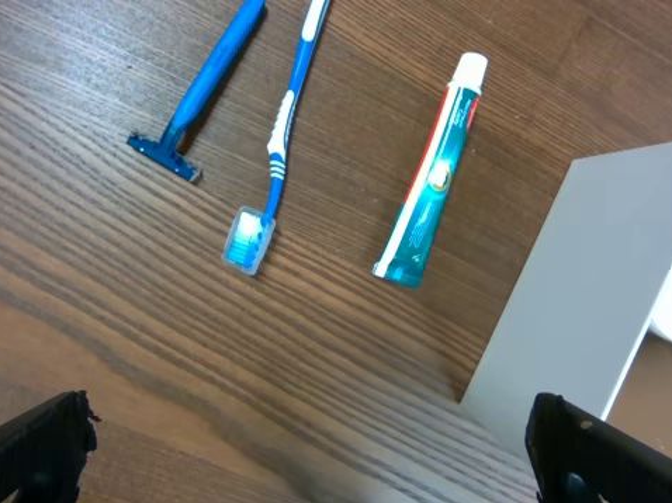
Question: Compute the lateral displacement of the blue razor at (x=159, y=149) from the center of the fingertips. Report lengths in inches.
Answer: left 3.3 inches

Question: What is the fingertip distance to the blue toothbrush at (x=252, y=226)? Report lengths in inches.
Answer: 7.0 inches

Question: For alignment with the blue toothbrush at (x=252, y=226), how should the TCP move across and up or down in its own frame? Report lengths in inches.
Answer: left 1.3 inches and down 1.2 inches

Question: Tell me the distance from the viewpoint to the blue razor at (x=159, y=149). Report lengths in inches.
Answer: 10.1 inches

